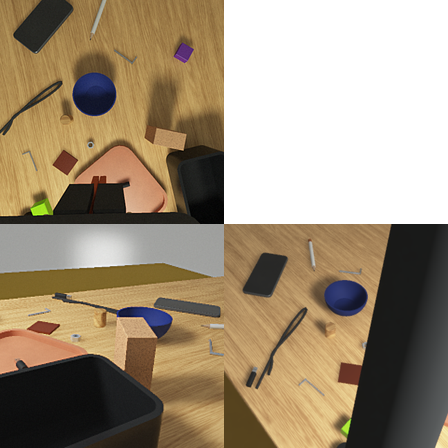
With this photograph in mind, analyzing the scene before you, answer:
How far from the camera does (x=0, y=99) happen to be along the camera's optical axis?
425 millimetres

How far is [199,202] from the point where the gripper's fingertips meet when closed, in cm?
41.3

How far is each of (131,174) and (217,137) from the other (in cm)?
25.0

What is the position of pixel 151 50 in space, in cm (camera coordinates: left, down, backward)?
(-10.4, -16.3, -42.5)

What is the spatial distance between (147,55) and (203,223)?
1.480ft

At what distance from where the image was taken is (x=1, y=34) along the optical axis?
16.85 inches

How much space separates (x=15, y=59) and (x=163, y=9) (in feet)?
1.346

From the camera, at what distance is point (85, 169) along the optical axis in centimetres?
41.4

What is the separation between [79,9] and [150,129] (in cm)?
35.7

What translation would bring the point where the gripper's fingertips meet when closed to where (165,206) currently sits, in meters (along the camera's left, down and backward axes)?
(-0.145, 0.179, -0.275)

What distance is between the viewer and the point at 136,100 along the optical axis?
42.3 cm

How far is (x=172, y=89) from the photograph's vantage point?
1.388 ft

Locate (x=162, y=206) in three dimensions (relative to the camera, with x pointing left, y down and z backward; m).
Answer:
(-0.130, 0.240, -0.404)

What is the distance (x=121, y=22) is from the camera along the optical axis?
16.82 inches

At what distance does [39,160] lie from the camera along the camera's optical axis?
0.421m

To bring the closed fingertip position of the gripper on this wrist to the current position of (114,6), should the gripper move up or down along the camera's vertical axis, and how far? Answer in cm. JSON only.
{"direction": "up", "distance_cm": 34.0}

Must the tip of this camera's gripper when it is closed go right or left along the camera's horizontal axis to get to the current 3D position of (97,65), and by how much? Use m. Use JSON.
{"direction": "left", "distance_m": 0.027}

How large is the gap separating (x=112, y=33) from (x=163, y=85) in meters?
0.192

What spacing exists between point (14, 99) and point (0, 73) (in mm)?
76

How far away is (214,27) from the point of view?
426mm

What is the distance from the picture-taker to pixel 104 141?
0.422 metres

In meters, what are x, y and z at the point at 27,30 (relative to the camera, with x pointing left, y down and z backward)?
(0.212, -0.206, -0.420)
